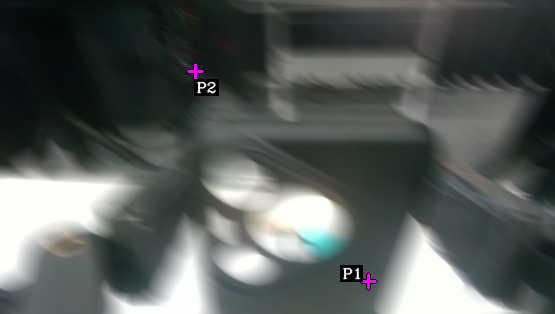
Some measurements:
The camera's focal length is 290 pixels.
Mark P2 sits 179.6 centimeters from the camera.
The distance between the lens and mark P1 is 9.7 centimeters.
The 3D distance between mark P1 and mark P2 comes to 187.6 centimeters.
